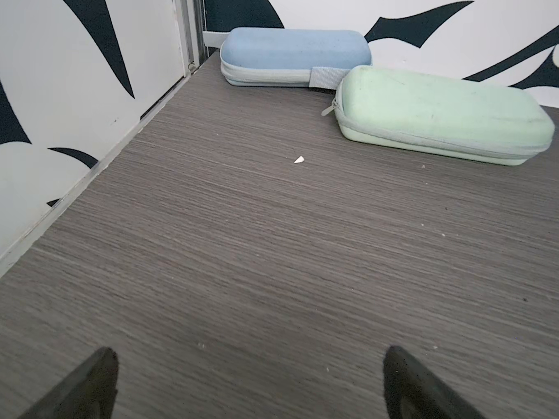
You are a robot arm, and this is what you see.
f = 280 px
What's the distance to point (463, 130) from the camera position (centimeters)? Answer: 26.4 cm.
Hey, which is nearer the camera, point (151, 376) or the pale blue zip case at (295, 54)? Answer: Point (151, 376).
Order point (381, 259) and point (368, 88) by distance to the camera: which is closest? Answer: Point (381, 259).
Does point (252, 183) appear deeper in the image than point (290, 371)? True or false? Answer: True.
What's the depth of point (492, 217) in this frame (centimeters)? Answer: 24.4 cm.
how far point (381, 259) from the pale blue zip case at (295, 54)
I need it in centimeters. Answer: 23.2 cm.
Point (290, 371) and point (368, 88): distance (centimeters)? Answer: 24.2 cm.
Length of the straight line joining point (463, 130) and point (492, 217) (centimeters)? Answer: 7.2 cm.
